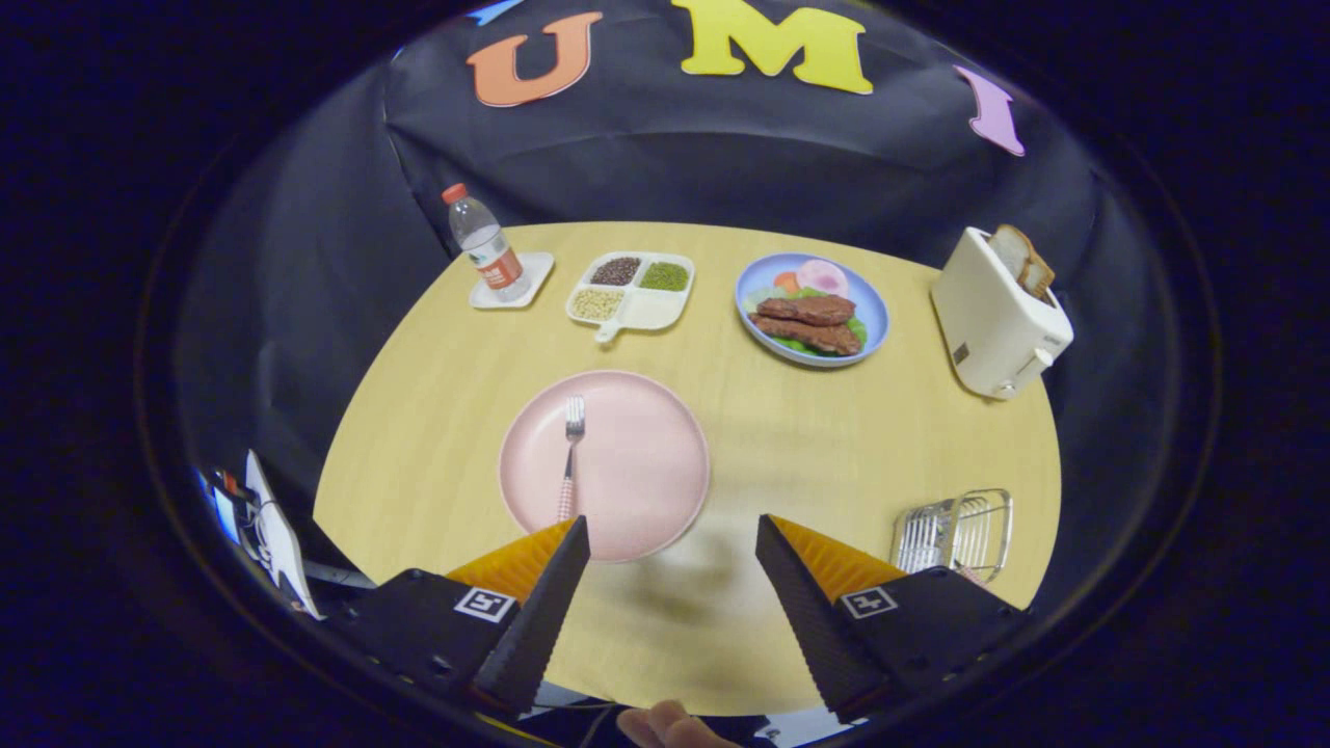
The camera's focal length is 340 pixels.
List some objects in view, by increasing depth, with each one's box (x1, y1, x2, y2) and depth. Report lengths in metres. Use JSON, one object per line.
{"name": "pink plate", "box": [499, 371, 710, 562], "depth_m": 0.306}
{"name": "plastic water bottle", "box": [442, 183, 530, 302], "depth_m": 0.332}
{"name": "fork", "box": [557, 395, 585, 523], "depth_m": 0.336}
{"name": "grilled meat", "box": [749, 314, 861, 355], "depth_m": 0.338}
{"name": "grilled meat", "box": [756, 295, 855, 326], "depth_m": 0.357}
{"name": "blue plate", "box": [735, 252, 889, 368], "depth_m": 0.388}
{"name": "white divided tray", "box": [565, 252, 695, 344], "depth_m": 0.418}

